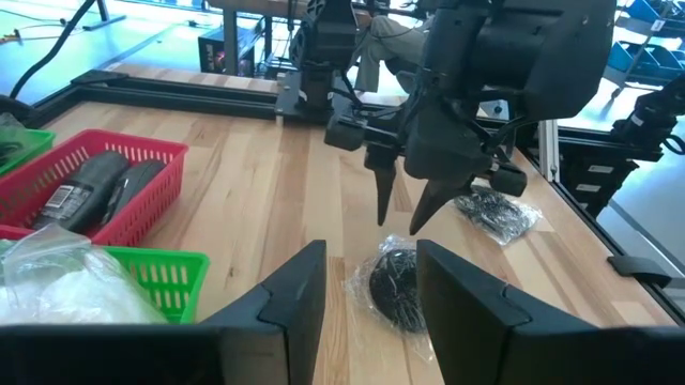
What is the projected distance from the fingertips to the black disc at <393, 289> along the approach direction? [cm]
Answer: 16.0 cm
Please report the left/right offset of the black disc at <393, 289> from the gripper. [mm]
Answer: Right 32 mm
